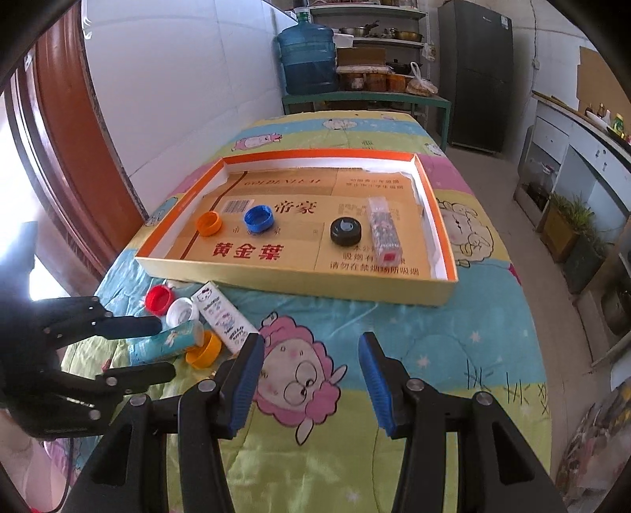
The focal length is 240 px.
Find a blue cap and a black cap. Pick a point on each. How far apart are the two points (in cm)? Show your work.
Blue cap: pixel (258, 218), depth ≈ 25.4 cm
Black cap: pixel (346, 232), depth ≈ 21.6 cm
Offset across the image ≈ 9.2 cm
Depth offset = 25.4 - 21.6 = 3.8 cm
Straight-line distance = √(offset across the image² + depth offset²) = √(9.2² + 3.8²) = 10.0 cm
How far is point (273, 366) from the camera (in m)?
0.158
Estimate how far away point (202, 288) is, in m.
0.197
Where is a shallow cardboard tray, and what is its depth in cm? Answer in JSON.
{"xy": [438, 233], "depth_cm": 19.5}
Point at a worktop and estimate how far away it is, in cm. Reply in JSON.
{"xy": [453, 355], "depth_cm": 14.6}
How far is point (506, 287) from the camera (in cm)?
17.2
